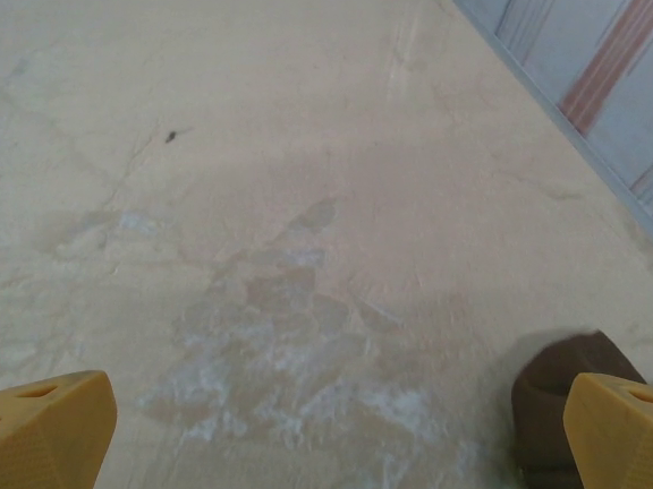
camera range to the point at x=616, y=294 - 20.4cm.
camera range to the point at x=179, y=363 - 16.5cm.
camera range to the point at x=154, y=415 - 15.4cm.
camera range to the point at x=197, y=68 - 27.2cm.
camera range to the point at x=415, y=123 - 26.3cm.
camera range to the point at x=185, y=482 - 14.3cm.
